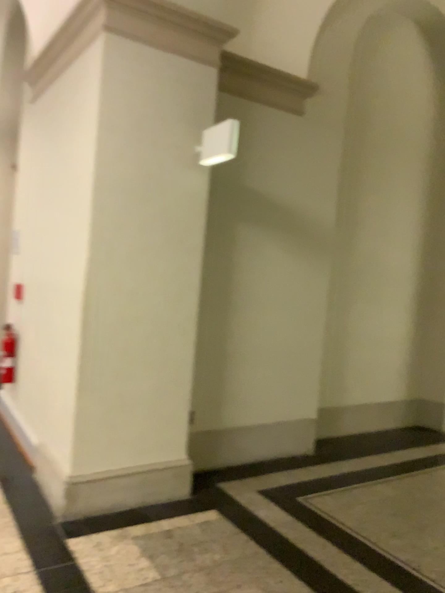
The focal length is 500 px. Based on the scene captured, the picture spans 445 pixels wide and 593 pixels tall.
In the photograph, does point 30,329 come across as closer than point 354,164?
Yes

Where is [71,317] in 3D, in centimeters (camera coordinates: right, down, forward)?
(-91, 14, 301)

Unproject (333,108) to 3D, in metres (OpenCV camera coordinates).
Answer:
(0.94, -1.58, 4.25)

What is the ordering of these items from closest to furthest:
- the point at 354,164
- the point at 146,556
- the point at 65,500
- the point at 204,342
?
1. the point at 146,556
2. the point at 65,500
3. the point at 204,342
4. the point at 354,164

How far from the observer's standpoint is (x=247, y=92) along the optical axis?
146 inches

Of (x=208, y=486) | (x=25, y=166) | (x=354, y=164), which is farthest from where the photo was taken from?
(x=354, y=164)

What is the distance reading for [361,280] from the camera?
16.3 feet

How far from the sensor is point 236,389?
3.91m

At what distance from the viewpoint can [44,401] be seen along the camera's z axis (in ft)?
11.4

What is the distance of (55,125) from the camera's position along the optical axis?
363 cm

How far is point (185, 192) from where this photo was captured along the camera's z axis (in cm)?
316

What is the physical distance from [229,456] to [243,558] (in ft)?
4.24

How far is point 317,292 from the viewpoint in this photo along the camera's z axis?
14.1 ft

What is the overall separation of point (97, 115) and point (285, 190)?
1684mm

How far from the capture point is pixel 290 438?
4.23 m

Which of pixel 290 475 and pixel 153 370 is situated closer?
pixel 153 370

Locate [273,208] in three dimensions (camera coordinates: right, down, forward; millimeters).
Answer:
(395, -682, 3949)

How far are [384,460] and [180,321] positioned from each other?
7.14 ft

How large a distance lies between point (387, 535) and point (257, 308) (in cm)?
179

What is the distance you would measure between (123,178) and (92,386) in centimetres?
124

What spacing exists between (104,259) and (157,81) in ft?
3.67

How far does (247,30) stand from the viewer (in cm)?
363

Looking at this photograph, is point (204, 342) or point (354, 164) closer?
point (204, 342)
